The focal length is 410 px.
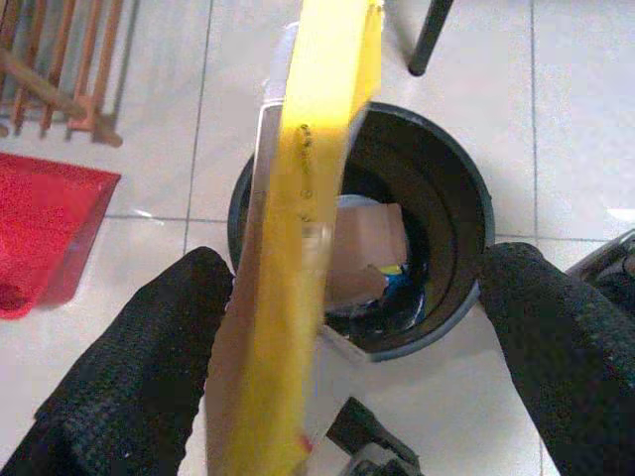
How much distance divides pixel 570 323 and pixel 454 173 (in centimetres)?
35.0

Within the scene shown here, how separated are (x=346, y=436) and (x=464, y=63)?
596 mm

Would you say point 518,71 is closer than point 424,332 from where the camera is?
No

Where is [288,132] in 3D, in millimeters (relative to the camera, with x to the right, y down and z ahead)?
(-7, -23, 88)

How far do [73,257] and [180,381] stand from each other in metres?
0.608

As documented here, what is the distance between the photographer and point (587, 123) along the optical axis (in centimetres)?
63.2

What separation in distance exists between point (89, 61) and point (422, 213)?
20.95 inches

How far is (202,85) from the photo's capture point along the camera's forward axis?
2.133ft

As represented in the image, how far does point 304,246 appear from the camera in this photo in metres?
0.083

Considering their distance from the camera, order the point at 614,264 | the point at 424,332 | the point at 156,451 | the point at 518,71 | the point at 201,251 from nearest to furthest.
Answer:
the point at 156,451
the point at 201,251
the point at 614,264
the point at 424,332
the point at 518,71

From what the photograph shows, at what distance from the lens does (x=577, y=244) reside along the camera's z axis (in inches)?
24.04

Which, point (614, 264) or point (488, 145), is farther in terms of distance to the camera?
point (488, 145)

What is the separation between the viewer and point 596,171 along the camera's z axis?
62.3cm

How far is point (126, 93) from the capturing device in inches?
25.55

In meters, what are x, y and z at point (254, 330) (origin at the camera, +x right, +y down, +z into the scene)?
(-0.014, 0.019, 0.083)

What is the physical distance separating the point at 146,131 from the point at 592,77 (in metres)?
0.726

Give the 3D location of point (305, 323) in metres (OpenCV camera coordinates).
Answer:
(-0.003, 0.018, 0.083)

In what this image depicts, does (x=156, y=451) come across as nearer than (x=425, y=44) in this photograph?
Yes

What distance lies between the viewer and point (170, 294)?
78 millimetres

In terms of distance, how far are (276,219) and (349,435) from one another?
0.538 metres

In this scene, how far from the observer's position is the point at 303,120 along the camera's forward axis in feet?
0.286

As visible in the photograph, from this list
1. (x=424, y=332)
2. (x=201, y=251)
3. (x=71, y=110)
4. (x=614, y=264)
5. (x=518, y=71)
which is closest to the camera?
(x=201, y=251)

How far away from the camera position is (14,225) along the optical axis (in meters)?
0.616
